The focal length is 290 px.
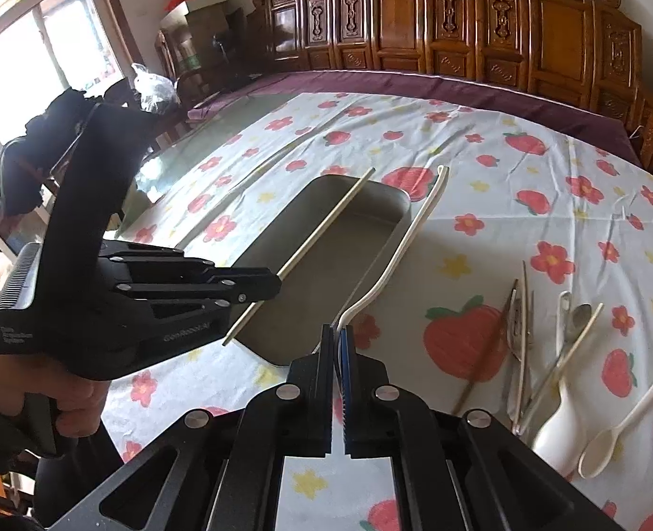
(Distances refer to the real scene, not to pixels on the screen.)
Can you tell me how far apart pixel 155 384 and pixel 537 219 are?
483 millimetres

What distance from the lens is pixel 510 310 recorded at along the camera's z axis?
0.231 meters

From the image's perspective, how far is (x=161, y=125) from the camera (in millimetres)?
1440

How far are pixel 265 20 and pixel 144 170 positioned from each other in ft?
4.495

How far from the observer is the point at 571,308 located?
211mm

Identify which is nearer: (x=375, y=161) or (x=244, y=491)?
(x=244, y=491)

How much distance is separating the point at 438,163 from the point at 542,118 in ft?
2.054

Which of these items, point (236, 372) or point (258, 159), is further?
point (258, 159)

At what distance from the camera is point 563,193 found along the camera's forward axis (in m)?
0.299

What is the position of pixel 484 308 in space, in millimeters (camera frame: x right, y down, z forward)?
(145, 40, 241)

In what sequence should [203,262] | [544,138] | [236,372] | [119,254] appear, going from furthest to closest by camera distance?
[544,138], [236,372], [203,262], [119,254]

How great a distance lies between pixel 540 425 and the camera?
6.34 inches

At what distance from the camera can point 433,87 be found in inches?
33.76

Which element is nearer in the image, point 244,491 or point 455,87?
point 244,491

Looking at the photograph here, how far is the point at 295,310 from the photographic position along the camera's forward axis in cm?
28.7

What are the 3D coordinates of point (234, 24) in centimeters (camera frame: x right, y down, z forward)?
(-63.6, -159.6, 138.9)

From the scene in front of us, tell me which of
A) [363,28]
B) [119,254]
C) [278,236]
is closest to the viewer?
[119,254]

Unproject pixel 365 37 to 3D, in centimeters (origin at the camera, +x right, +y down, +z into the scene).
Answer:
(17.3, -106.4, 105.7)

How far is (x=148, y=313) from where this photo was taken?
4.02 inches

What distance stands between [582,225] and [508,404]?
0.830 ft

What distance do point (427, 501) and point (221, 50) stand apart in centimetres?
196.6

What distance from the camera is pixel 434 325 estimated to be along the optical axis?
0.244 metres

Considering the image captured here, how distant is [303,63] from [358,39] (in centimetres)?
38.6
